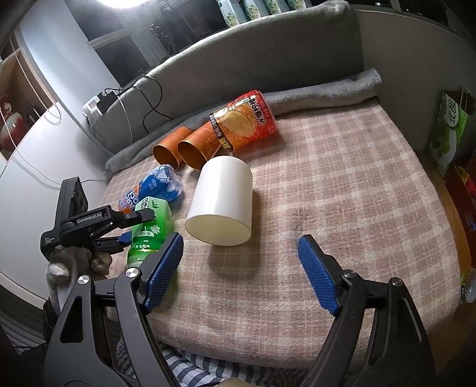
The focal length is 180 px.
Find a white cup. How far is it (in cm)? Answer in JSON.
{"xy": [219, 218], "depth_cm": 17.1}
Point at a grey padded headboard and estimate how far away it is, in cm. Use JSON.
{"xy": [313, 46], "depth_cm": 25.4}
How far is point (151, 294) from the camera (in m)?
0.07
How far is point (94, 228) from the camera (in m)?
0.16
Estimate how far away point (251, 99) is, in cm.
26.2
